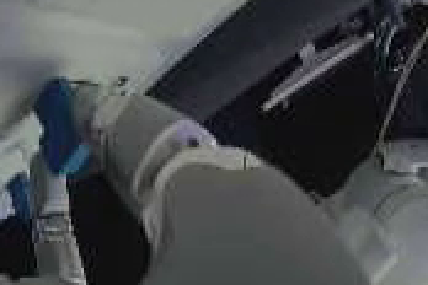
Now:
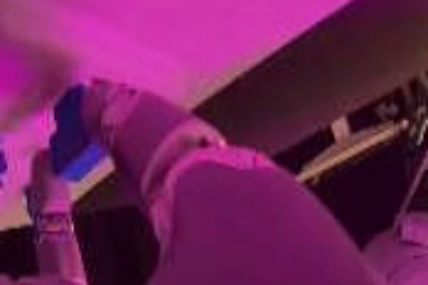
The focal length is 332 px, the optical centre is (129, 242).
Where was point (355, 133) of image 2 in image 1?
[321, 53]
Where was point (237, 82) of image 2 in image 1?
[210, 37]
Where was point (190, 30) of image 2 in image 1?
[167, 5]
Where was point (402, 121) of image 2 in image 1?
[366, 34]
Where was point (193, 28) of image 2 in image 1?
[169, 2]
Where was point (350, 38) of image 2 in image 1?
out of view
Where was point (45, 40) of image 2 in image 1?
[22, 49]
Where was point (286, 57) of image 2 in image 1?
[257, 5]
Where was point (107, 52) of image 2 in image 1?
[85, 44]
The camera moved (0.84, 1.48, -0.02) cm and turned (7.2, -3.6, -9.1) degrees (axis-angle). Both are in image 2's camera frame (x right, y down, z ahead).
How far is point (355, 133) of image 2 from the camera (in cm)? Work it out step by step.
Match in image 1: (321, 53)
Lens distortion: too large to triangulate
Estimated depth ≈ 118.1 cm
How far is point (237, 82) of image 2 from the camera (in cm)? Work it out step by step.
Match in image 1: (210, 37)
Lens distortion: too large to triangulate
Estimated depth ≈ 21.6 cm
